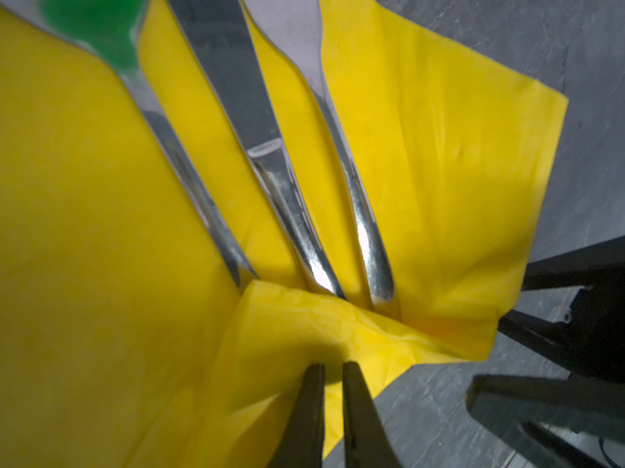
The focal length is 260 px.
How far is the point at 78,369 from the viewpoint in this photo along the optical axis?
6.8cm

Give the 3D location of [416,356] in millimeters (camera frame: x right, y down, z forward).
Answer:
(43, 47, 106)

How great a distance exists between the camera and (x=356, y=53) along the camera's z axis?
0.281 ft

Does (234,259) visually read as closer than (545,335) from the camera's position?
Yes

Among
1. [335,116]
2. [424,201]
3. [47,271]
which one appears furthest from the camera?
[424,201]

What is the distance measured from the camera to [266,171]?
78 mm

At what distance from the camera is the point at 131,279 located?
0.069 m

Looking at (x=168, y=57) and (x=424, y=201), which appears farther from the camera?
(x=424, y=201)

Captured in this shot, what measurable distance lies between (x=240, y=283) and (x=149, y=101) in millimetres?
49

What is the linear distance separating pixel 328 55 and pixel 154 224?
0.068 meters

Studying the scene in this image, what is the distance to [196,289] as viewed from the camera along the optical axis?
0.076 m

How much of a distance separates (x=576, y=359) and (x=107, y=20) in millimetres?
203

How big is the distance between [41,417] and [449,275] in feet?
0.425

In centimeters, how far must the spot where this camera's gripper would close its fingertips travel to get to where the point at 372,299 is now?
3.3

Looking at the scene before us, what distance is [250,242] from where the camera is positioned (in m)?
0.081

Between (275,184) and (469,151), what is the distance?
2.93 inches

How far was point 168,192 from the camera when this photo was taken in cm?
7.0

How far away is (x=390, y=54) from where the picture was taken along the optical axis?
0.091 m

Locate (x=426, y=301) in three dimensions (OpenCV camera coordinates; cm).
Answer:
(4.9, 2.7, 11.1)

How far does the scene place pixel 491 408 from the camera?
81mm

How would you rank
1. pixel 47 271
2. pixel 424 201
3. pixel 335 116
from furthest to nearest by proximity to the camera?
pixel 424 201, pixel 335 116, pixel 47 271

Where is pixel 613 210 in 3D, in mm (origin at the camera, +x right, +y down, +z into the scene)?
(279, -20, 226)

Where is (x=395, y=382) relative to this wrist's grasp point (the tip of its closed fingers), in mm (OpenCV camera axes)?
(35, 17, 30)

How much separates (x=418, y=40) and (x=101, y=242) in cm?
11.1

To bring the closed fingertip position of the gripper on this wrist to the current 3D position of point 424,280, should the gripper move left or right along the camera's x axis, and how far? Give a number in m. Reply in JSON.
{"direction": "right", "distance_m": 0.043}

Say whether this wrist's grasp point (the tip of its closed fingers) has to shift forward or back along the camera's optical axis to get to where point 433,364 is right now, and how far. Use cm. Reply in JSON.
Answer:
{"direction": "forward", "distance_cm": 4.2}
